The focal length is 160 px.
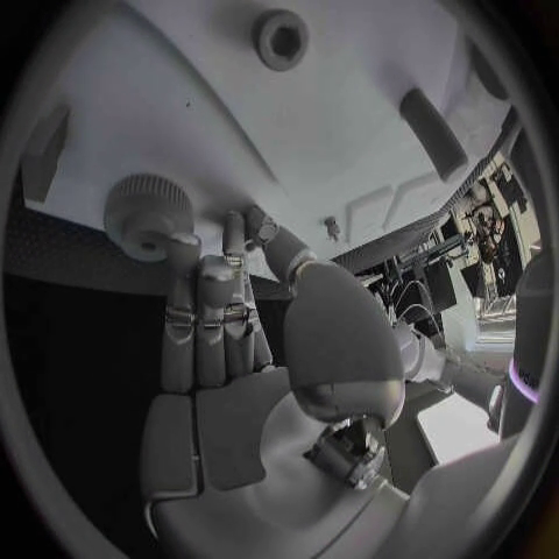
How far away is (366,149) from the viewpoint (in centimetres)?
7.2

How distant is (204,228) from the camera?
119 millimetres

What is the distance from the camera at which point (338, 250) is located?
0.274 m

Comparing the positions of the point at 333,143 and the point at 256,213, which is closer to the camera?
the point at 333,143

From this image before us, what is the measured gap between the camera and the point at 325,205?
0.447ft

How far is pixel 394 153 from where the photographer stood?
0.084 meters

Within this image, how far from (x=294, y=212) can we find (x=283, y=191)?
1.16 inches

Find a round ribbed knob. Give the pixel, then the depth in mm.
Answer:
[149,214], 64 mm

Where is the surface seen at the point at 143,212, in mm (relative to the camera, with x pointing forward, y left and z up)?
(62, 69, 28)

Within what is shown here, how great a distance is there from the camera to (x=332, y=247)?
24.8 cm

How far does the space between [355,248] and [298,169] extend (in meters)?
0.267

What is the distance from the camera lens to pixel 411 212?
7.20 inches

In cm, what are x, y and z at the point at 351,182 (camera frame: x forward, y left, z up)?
(11.2, -6.3, 6.4)

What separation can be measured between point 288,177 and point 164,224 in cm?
7.2

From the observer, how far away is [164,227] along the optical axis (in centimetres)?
7.2

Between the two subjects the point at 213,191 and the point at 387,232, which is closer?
the point at 213,191

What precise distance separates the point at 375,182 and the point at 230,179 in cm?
12.5

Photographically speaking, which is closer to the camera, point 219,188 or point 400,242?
point 219,188
